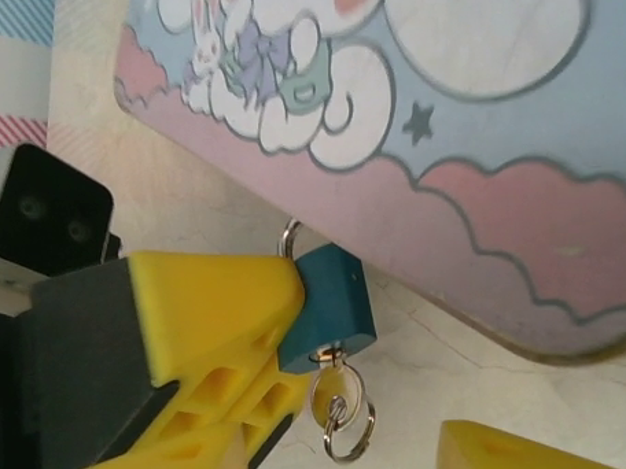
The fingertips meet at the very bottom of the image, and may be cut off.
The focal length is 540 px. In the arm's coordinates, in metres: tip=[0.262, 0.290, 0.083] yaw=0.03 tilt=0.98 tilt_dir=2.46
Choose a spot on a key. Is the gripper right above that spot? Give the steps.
Key: at (331, 398)
Going straight down, the gripper lands at: (552, 397)
Gap right in the image ≈ -0.021 m
Gap up in the image ≈ 0.004 m
Image right, in the arm's axes = (cos(yaw), sin(yaw)) = (cos(0.03), sin(0.03)) = (1.000, 0.030)
Image up, in the arm's axes = (-sin(yaw), cos(yaw)) = (-0.030, 1.000)
Move = gap right · image right + gap up · image up = -0.021 · (1.000, 0.030) + 0.004 · (-0.030, 1.000) = (-0.021, 0.003) m
Goal = tip + move = (0.262, 0.290) + (-0.021, 0.003) = (0.241, 0.293) m
Length of the move = √((-0.021)² + 0.003²) = 0.021 m
Lined up (within 0.02 m)? 0.021 ≥ 0.02, so no
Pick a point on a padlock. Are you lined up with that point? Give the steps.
Padlock: at (327, 306)
Going straight down, the gripper lands at: (552, 397)
Gap right in the image ≈ -0.020 m
Gap up in the image ≈ 0.025 m
Image right, in the arm's axes = (cos(yaw), sin(yaw)) = (cos(0.03), sin(0.03)) = (1.000, 0.030)
Image up, in the arm's axes = (-sin(yaw), cos(yaw)) = (-0.030, 1.000)
Move = gap right · image right + gap up · image up = -0.020 · (1.000, 0.030) + 0.025 · (-0.030, 1.000) = (-0.021, 0.024) m
Goal = tip + move = (0.262, 0.290) + (-0.021, 0.024) = (0.241, 0.314) m
Length of the move = √((-0.021)² + 0.024²) = 0.032 m
Lined up (within 0.02 m)? 0.032 ≥ 0.02, so no
